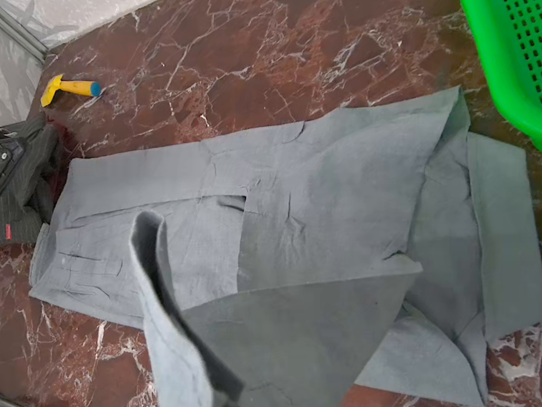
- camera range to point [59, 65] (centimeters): 81
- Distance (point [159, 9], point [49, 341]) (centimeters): 59
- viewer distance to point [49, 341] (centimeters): 52
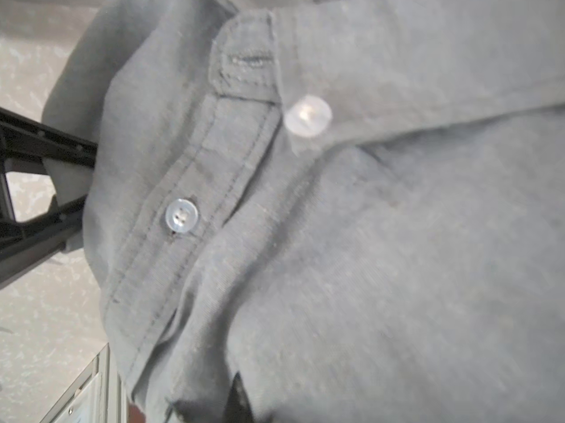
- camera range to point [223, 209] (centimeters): 10
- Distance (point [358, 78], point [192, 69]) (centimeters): 7
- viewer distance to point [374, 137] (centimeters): 8
